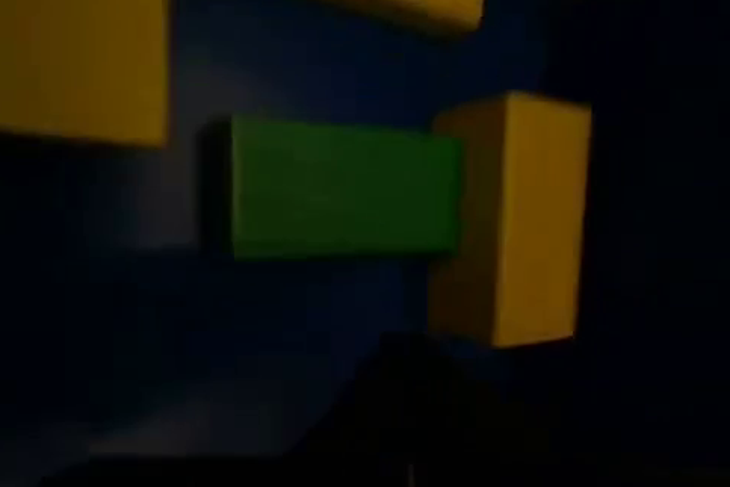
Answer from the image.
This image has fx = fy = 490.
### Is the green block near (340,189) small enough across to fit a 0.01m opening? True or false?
false

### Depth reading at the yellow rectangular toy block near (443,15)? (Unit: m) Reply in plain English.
The range from the camera to the yellow rectangular toy block near (443,15) is 0.127m.

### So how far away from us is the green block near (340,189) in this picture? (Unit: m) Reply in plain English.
Looking through the camera, the green block near (340,189) is about 0.114m away.

